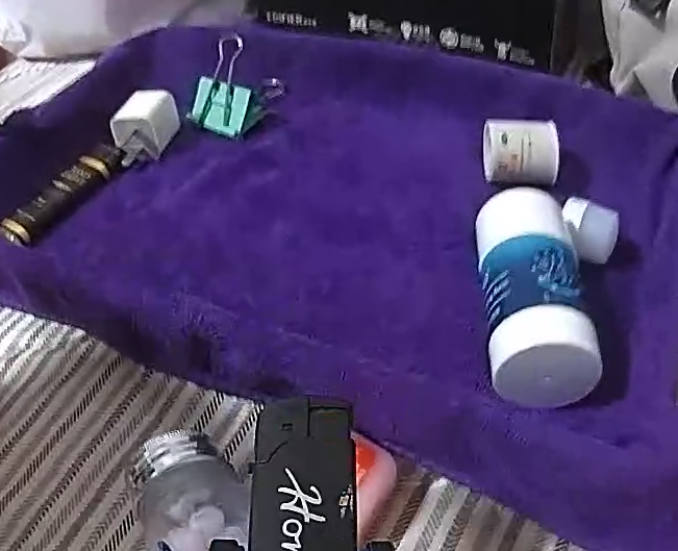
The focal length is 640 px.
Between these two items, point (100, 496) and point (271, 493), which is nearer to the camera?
point (271, 493)

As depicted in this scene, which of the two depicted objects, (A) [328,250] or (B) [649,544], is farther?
(A) [328,250]

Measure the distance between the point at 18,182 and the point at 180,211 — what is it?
0.325ft

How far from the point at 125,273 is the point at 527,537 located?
0.19 m

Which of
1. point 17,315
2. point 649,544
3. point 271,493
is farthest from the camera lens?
point 17,315

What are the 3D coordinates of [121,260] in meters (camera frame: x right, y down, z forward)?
(-0.096, -0.009, 0.275)

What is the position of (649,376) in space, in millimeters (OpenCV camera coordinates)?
(96, 27, 179)

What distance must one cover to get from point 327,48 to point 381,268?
15.9cm

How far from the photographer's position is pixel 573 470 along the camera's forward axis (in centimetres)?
15.7

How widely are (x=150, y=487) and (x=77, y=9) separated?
1.262ft

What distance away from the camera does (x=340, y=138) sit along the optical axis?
0.33 meters

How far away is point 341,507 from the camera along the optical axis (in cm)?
11.6

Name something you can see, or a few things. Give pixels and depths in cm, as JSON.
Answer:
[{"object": "blue-and-white bottle", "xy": [533, 303], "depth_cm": 19.4}, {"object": "purple towel", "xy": [341, 273], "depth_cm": 25.7}, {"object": "loose white cap", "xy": [593, 228], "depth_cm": 24.2}, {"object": "white charger plug", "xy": [144, 121], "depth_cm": 31.9}, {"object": "black-and-gold tube", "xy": [60, 193], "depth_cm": 30.5}, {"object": "small white jar", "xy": [519, 151], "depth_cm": 27.7}]

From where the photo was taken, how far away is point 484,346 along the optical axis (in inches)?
8.86

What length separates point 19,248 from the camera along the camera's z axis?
23.9 centimetres

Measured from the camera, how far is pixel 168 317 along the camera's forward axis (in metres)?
0.21

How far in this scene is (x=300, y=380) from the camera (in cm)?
19.0

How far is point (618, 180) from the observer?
0.28 meters
